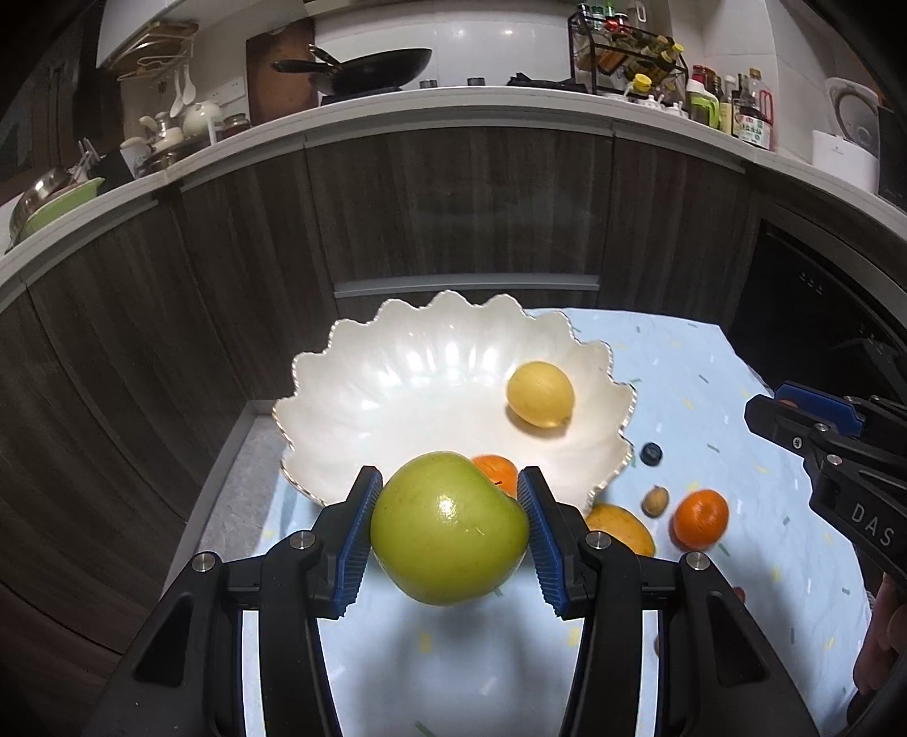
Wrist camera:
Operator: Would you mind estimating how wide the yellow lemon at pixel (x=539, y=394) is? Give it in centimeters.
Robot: approximately 5.9 cm
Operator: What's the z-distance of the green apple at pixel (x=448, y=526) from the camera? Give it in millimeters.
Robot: approximately 83 mm
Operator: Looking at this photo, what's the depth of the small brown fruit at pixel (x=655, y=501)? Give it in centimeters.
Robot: approximately 22.8 cm
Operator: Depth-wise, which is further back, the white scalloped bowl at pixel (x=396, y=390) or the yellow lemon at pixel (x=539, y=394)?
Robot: the white scalloped bowl
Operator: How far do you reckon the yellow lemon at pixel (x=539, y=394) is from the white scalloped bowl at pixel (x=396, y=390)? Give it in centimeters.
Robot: approximately 14.5 cm
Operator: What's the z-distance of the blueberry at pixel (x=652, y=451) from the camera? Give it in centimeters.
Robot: approximately 27.0 cm
